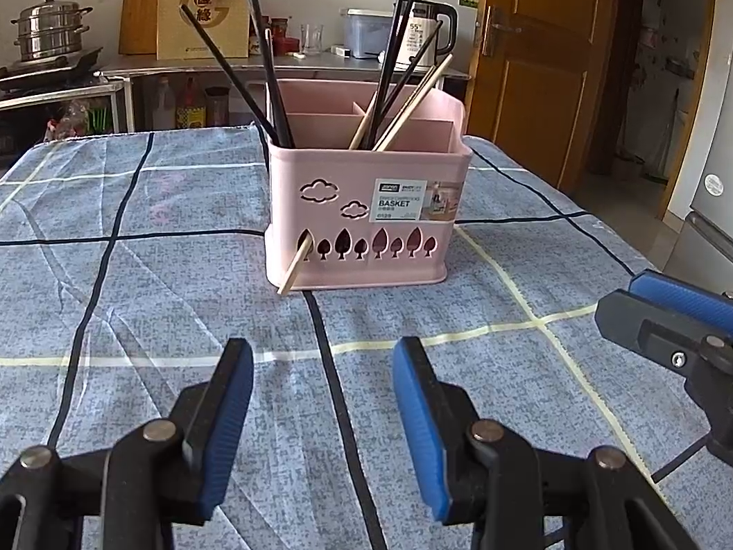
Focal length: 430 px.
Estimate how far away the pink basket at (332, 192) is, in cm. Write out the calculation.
Actual size ≈ 13.7 cm
Edge pixels: (270, 183), (460, 190)
Size in pixels = √((460 − 270)² + (190 − 183)²) = 190 px
Depth = focal length × actual size / size in pixels = 430 × 13.7 / 190 = 31.0 cm
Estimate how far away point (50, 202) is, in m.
0.406
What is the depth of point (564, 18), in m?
1.315
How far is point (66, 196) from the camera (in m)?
0.420
